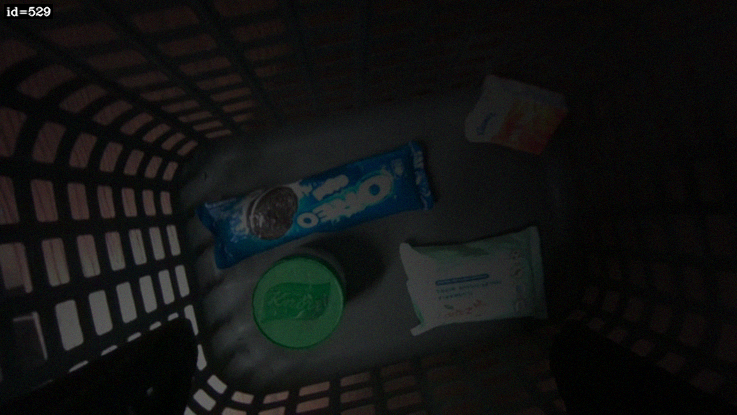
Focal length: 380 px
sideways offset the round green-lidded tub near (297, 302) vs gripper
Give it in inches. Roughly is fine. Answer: Left by 2 inches
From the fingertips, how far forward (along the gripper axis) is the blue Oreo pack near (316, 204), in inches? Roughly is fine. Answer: 9 inches
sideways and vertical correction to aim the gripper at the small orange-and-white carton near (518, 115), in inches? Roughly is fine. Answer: Right by 5 inches, up by 0 inches
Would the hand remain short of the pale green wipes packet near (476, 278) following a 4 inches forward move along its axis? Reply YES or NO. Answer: YES
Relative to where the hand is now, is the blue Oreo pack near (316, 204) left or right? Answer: Left
